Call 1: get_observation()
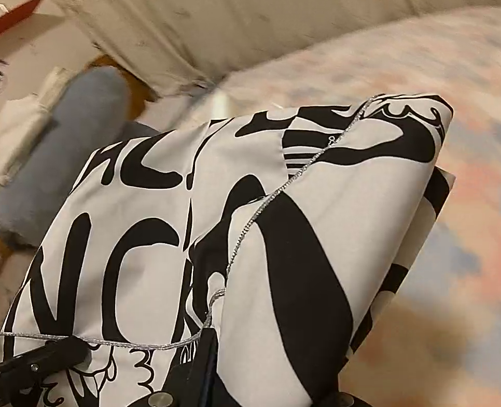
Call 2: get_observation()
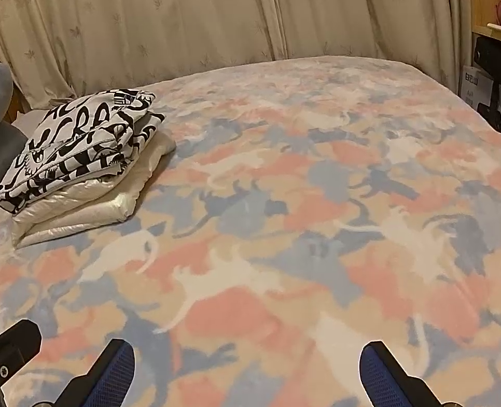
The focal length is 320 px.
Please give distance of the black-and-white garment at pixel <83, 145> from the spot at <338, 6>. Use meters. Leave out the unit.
1.30
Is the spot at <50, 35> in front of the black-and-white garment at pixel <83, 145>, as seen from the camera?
no
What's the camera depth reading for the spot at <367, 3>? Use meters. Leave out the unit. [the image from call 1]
1.13
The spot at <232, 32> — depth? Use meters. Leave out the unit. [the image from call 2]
1.42
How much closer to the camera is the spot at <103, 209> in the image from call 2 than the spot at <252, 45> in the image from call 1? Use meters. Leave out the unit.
0.95
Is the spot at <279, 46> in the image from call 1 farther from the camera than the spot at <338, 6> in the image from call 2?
yes
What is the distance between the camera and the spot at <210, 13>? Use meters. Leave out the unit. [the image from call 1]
1.42
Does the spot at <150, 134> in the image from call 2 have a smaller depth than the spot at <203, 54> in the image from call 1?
yes
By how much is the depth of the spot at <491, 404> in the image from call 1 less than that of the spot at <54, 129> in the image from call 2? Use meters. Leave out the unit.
0.45
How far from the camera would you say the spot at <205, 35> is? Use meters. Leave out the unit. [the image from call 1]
1.53
